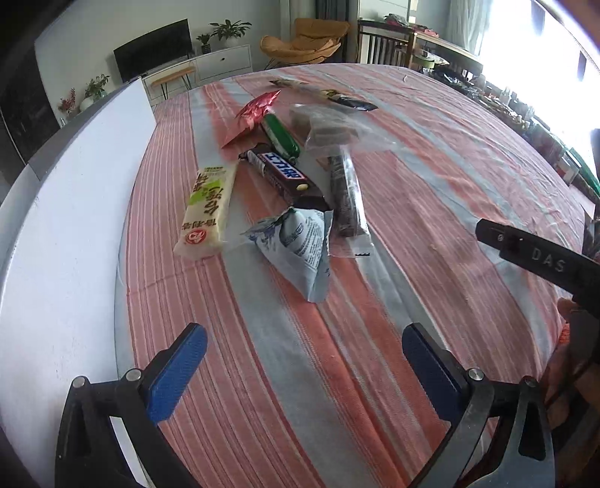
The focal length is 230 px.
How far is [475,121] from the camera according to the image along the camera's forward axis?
308 millimetres

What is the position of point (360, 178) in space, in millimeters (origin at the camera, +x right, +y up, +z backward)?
(51, 70, -191)

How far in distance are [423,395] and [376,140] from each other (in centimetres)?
21.3

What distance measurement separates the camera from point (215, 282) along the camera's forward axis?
14.1 centimetres

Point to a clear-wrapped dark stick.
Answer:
(346, 195)

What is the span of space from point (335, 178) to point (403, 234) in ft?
0.223

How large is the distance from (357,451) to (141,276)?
0.604 feet

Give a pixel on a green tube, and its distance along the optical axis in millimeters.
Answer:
(281, 137), 193 millimeters

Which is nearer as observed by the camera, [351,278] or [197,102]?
[351,278]

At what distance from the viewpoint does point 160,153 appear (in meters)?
0.232

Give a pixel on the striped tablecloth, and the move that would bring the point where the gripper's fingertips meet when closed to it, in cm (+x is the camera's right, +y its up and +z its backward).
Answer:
(430, 180), offset (12.5, 11.1, -6.3)

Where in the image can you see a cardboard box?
(67, 225)

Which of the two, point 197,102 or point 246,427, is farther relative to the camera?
point 197,102

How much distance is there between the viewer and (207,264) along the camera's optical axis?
0.486ft

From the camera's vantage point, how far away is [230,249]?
0.154m

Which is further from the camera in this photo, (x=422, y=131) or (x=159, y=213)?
(x=422, y=131)

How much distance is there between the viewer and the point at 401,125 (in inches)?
9.97

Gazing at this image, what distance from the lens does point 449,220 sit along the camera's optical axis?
16.8cm

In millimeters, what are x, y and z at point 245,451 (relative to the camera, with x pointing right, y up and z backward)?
(-31, -104, -89)

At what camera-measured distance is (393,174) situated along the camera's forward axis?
19.5 centimetres

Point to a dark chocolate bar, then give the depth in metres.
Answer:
[283,173], 0.167 metres

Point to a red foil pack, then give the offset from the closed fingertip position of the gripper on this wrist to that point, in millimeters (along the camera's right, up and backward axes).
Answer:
[251, 116], offset (-58, 190, -85)

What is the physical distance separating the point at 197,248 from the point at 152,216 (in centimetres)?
7.9
